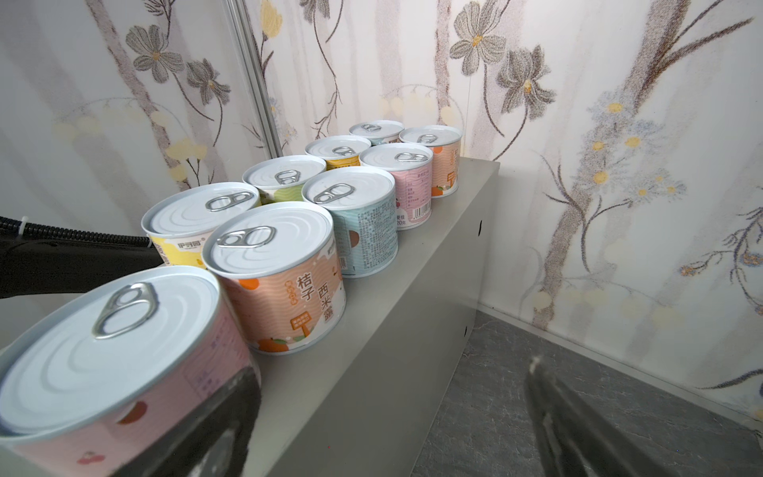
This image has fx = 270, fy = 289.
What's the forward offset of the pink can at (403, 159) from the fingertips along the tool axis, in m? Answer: 0.202 m
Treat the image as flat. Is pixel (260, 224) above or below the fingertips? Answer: Above
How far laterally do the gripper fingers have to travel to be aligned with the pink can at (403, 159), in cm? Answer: Right by 1.5 cm
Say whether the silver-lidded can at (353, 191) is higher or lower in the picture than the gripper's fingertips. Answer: Higher
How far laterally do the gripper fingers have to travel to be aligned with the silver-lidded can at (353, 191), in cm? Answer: Left by 2.7 cm
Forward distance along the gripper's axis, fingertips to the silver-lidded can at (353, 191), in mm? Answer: 141 mm
